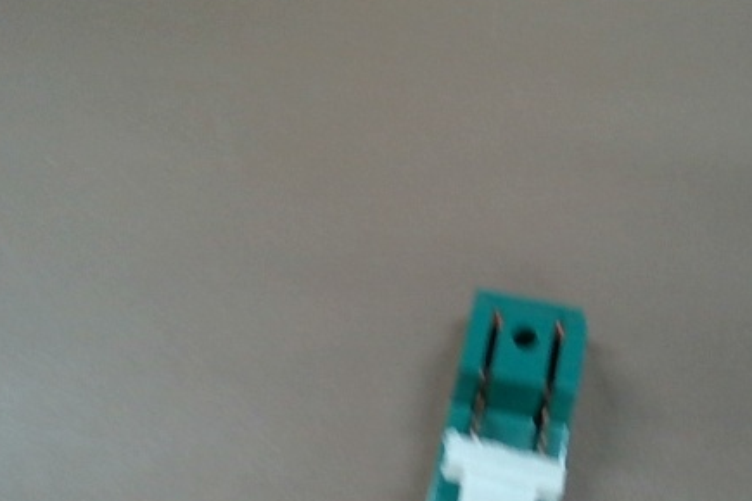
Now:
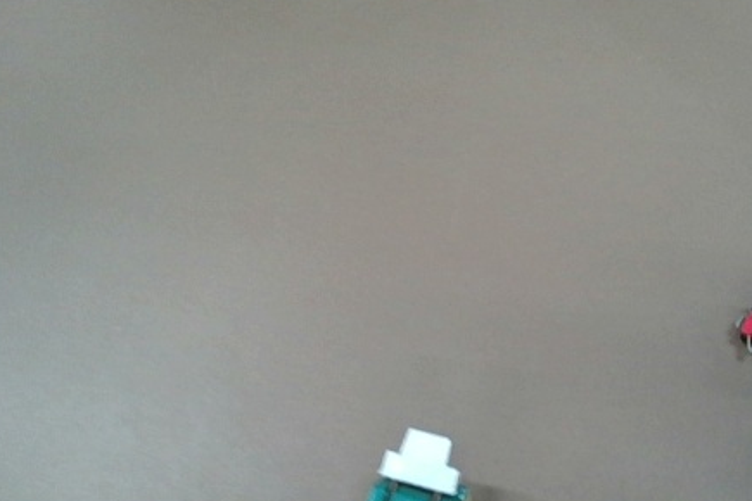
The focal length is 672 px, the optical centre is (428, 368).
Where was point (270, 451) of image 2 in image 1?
[292, 300]
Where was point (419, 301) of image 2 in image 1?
[465, 111]
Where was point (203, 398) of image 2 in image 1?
[186, 240]
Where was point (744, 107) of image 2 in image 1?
out of view
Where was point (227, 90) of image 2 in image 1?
out of view
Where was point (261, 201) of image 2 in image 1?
[237, 4]
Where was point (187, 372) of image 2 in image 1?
[159, 210]
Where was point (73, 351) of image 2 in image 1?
out of view
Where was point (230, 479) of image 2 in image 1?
[240, 339]
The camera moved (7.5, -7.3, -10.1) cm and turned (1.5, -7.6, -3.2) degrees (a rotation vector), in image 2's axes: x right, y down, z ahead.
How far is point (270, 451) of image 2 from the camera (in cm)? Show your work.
Match in image 1: (292, 300)
Lens distortion: small
Corrected for the turn = (292, 300) rotated by (-1.5, 7.6, 3.2) degrees = (386, 314)
Disparity in y = 314 - 451 = -137 px
Pixels from centre = 314 - 368 = -54 px
Depth = (focal length * move down - pixels from centre * move ahead) / disparity = (672 * (-7.3) - (-54) * (-10.1)) / (-137) = (-4905.6 - 545.4) / (-137) = -5451 / (-137) = 39.8 cm
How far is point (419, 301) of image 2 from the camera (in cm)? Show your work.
Match in image 1: (465, 111)
Lens distortion: small
Corrected for the turn = (465, 111) rotated by (-1.5, 7.6, 3.2) degrees = (569, 132)
Disparity in y = 132 - 301 = -169 px
Pixels from centre = 132 - 368 = -236 px
Depth = (focal length * move down - pixels from centre * move ahead) / disparity = (672 * (-7.3) - (-236) * (-10.1)) / (-169) = (-4905.6 - 2383.6) / (-169) = -7289.2 / (-169) = 43.1 cm
